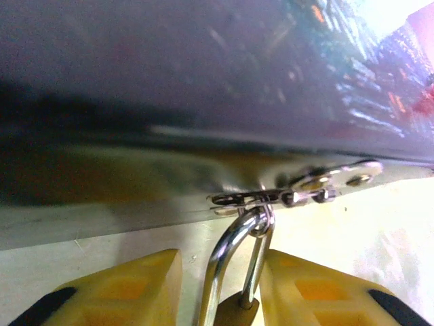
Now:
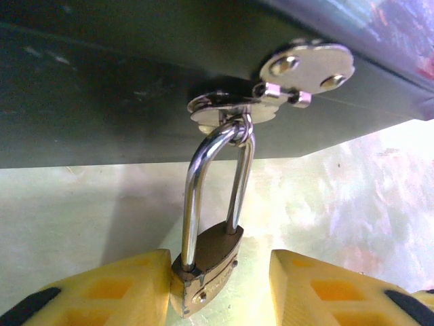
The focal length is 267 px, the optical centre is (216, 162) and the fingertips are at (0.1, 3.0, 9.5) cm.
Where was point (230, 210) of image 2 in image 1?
[246, 285]
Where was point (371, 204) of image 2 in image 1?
[380, 248]
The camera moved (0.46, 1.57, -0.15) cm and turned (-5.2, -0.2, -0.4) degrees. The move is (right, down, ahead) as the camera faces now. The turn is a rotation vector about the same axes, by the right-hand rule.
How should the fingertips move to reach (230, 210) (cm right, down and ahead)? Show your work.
In image 1: (246, 285)
Lens distortion: small
Without the rotation = (246, 285) rotated by (5.2, 0.2, 0.4) degrees = (245, 257)
Shift in y = 257 - 210 = 47 px
Pixels from centre = 257 - 162 = 95 px
Depth = (focal length * move down - pixels from centre * move ahead) / shift = (267 * 1.57 - 95 * (-0.15)) / 47 = (419.19 - (-14.25)) / 47 = 433.44 / 47 = 9.2 cm
Right of the camera = (x - centre x) * depth / focal length = (230 - 216) * 9.2 / 267 = 0.5 cm
Down from the camera = (y - centre y) * depth / focal length = (210 - 162) * 9.2 / 267 = 1.7 cm
Offset = (right, down, depth) - fingertips = (0.5, 1.7, 9.2) - (0.1, 3.0, 9.5) = (0.4, -1.3, -0.3) cm
Between the fingers? maybe
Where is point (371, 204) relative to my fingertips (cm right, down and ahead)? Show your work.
In image 1: (380, 248)
Lens distortion: small
Without the rotation = (380, 248) rotated by (5.2, 0.2, 0.4) degrees = (377, 223)
Shift in y = 223 - 204 = 19 px
Pixels from centre = 223 - 162 = 61 px
Depth = (focal length * move down - pixels from centre * move ahead) / shift = (267 * 1.57 - 61 * (-0.15)) / 19 = (419.19 - (-9.15)) / 19 = 428.34 / 19 = 22.5 cm
Right of the camera = (x - centre x) * depth / focal length = (371 - 216) * 22.5 / 267 = 13.1 cm
Down from the camera = (y - centre y) * depth / focal length = (204 - 162) * 22.5 / 267 = 3.5 cm
Offset = (right, down, depth) - fingertips = (13.1, 3.5, 22.5) - (0.1, 3.0, 9.5) = (13.0, 0.5, 13.0) cm
Between the fingers? no
